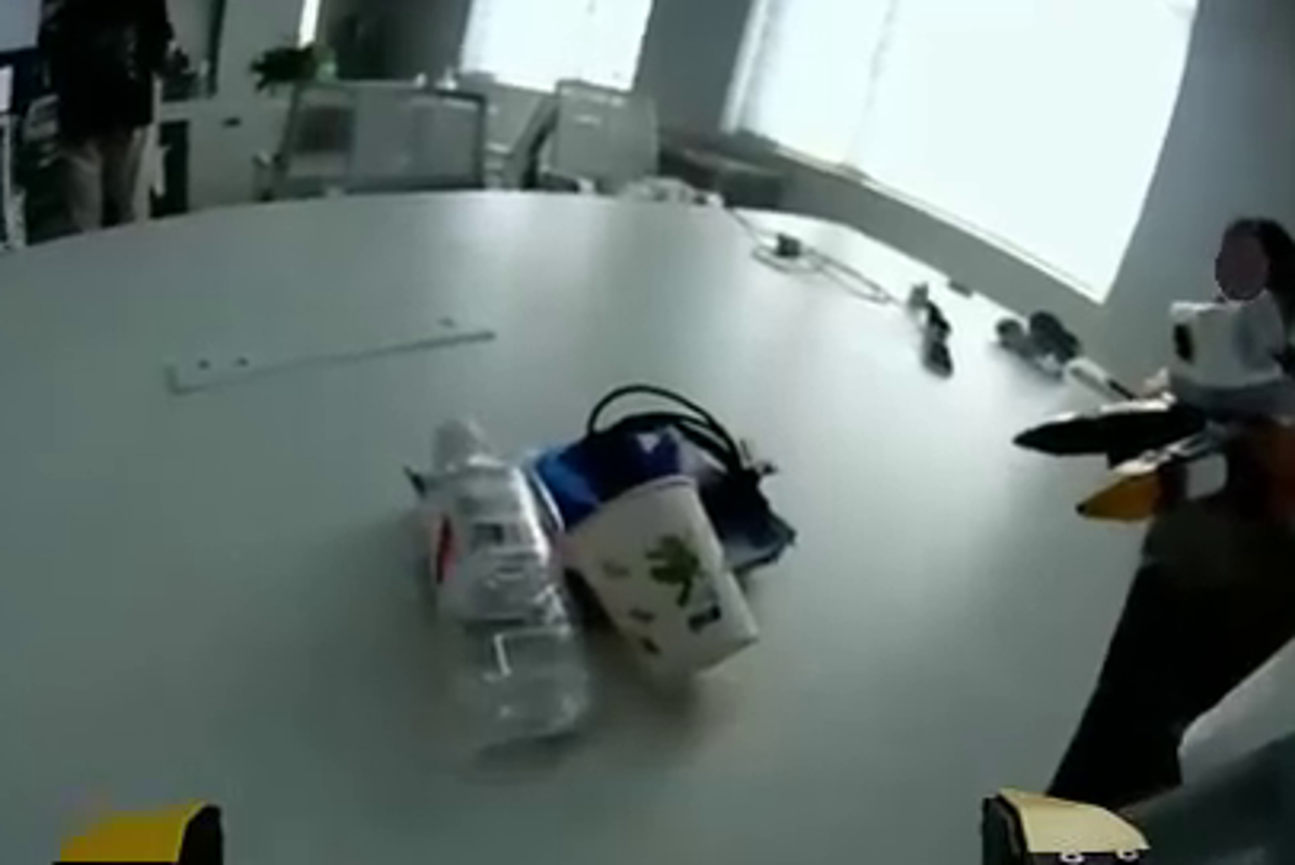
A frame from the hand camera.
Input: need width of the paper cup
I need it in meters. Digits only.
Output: 0.056
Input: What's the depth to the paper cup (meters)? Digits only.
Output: 0.291
